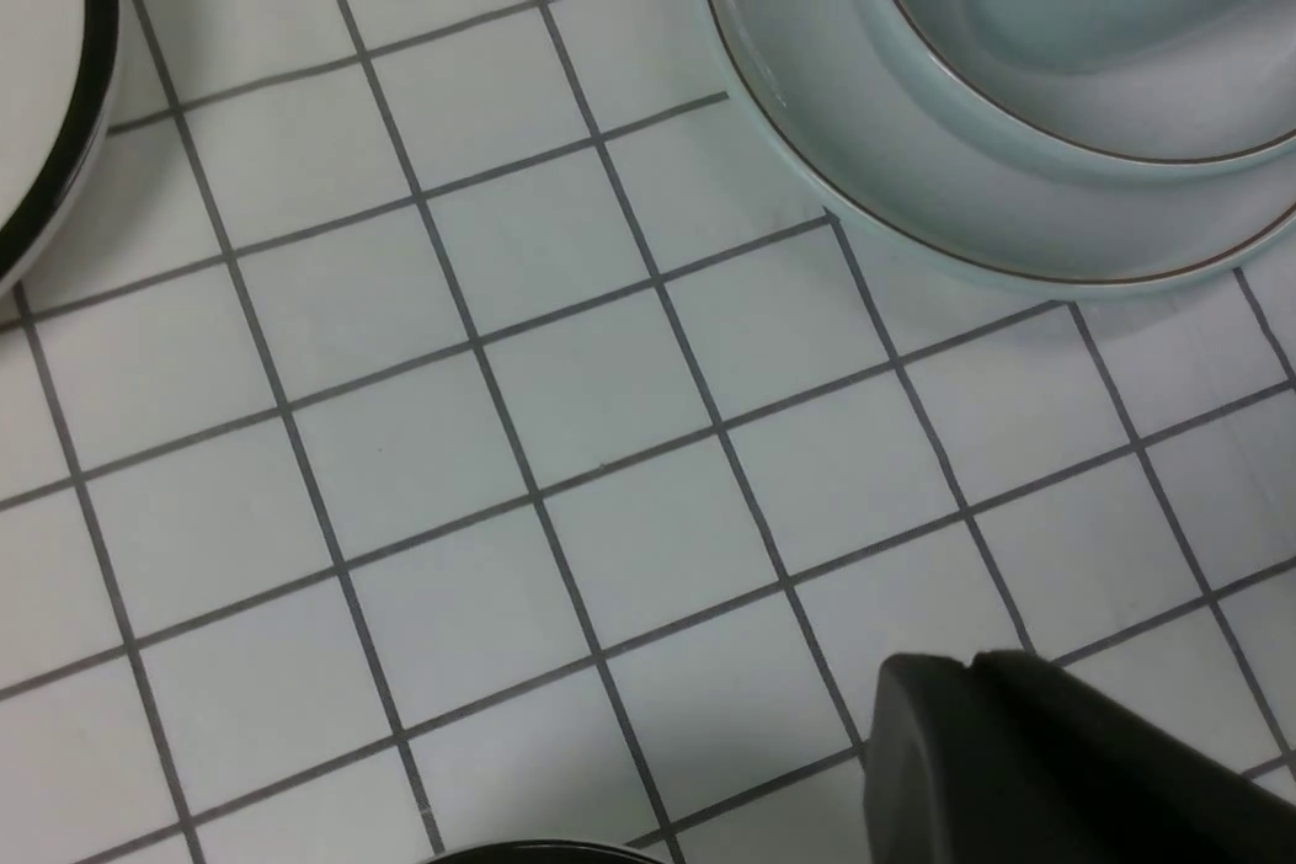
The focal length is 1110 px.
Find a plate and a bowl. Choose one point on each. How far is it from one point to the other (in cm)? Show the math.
Plate: pixel (1060, 238), depth ≈ 26.8 cm
Bowl: pixel (1142, 90), depth ≈ 28.1 cm
Gap across the image ≈ 4.8 cm
Depth gap = 28.1 - 26.8 = 1.3 cm
Total distance = √(gap across the image² + depth gap²) = √(4.8² + 1.3²) = 5.0 cm
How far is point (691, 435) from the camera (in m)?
0.266
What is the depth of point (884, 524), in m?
0.265
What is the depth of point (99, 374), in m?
0.256
